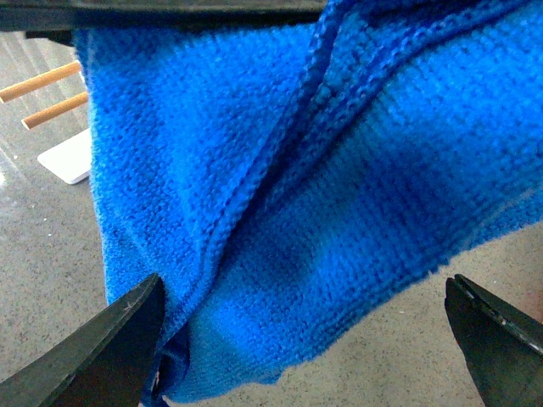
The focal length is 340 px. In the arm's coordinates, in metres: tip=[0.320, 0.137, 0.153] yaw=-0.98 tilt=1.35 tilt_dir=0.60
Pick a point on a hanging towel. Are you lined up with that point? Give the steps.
Hanging towel: at (297, 187)
Going straight down, the gripper lands at: (298, 283)
Error right in the picture: about 0.000 m
Error up in the picture: about -0.002 m
Picture right, in the arm's axes = (cos(yaw), sin(yaw)) = (cos(-0.98), sin(-0.98)) = (0.557, -0.830)
Picture up, in the arm's axes = (-sin(yaw), cos(yaw)) = (0.830, 0.557)
Move = error right * picture right + error up * picture up = 0.000 * (0.557, -0.830) + (-0.002) * (0.830, 0.557) = (-0.002, -0.001) m
New position = tip + move = (0.320, 0.137) + (-0.002, -0.001) = (0.318, 0.136) m
Distance to move = sqrt((-0.002)^2 + (-0.001)^2) = 0.002 m
Lined up (within 0.02 m)? 0.002 < 0.02, so yes
